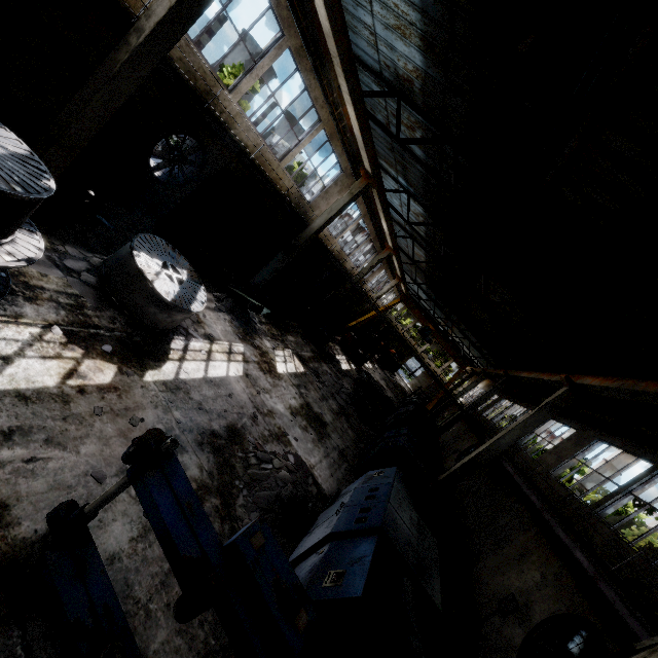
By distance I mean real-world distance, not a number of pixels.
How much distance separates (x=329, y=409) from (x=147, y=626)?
983cm

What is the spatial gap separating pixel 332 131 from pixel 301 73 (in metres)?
3.52

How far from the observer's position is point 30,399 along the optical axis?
4176 millimetres

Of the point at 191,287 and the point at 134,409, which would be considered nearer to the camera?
the point at 134,409

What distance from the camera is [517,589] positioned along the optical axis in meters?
10.0

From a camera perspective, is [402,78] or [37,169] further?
[402,78]

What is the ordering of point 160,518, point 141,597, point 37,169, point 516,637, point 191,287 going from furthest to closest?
point 516,637, point 191,287, point 37,169, point 141,597, point 160,518

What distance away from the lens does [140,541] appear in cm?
407

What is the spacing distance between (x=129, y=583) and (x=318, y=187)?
63.7 metres

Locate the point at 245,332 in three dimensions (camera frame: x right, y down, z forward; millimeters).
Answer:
(-2955, 127, 11602)

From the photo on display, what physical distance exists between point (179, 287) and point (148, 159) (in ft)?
22.3

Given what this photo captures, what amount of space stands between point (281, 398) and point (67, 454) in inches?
253

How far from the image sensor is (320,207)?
20109 millimetres

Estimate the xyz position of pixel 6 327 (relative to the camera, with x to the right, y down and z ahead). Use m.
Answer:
(-4.49, -0.02, 4.59)

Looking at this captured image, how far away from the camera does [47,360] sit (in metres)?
4.75

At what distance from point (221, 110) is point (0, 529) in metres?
12.9

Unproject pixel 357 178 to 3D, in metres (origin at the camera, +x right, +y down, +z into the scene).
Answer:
(1.72, -9.14, 19.97)

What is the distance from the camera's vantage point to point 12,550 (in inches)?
122

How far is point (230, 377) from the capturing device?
28.2 feet

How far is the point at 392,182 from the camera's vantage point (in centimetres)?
1964

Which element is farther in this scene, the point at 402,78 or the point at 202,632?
the point at 402,78

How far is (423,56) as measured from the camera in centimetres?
930

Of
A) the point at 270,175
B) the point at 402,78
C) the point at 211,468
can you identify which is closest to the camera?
the point at 211,468
